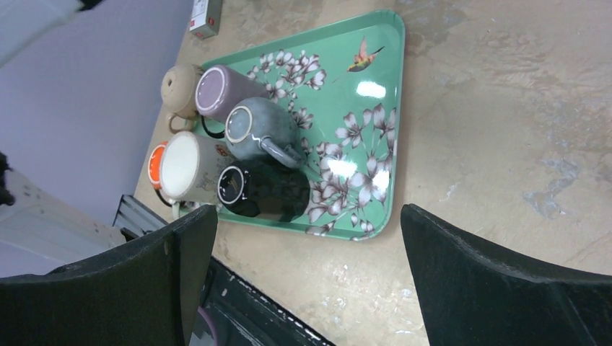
Prompt: Tell me how much farther the gripper must advance to line up with the big white mug seen at 196,156.
Response: 21.3cm

Prompt: how far do the fingers have to go forward to get to the tray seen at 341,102
Response: 28.1cm

Prompt: In which direction and by how much should the end effector translate sideways to align with the tray?
Response: right: 4.3cm

Prompt: Align with the big white mug seen at 196,156: left or right?
Response: left

